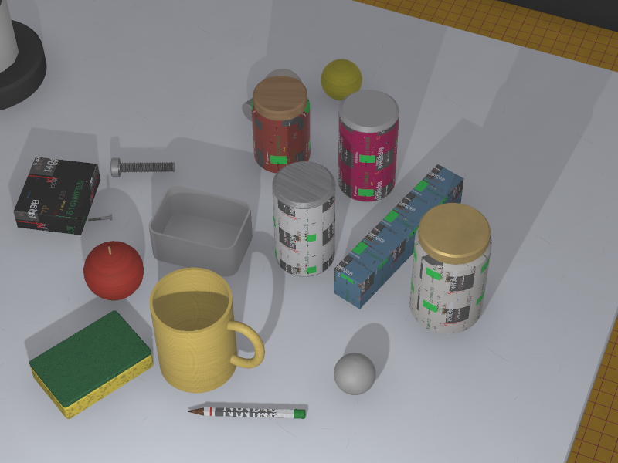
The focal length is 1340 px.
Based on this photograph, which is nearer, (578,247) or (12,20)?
(578,247)

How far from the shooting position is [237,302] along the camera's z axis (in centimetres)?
144.1

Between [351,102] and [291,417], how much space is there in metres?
0.356

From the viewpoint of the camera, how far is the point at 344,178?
1514 mm

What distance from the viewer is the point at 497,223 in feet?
4.954

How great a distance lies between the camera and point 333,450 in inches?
52.10

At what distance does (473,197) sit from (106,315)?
0.443 metres

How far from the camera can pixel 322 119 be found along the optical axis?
161.8cm

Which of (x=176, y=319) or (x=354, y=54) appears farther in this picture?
(x=354, y=54)

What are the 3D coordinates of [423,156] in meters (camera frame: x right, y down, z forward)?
(0.135, -0.089, 1.577)

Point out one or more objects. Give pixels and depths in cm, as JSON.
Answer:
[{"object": "can", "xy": [368, 145], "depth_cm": 145.5}, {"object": "jar", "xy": [449, 268], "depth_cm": 132.3}]

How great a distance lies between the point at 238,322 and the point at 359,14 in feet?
1.916

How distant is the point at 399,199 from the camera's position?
153.4 centimetres

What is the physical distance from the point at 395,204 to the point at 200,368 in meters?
0.331

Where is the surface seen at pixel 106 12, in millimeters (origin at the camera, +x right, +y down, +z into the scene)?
(-265, -286, 1746)

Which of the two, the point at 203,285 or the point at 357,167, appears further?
the point at 357,167

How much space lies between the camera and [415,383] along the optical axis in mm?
1373

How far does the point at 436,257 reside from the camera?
51.99 inches
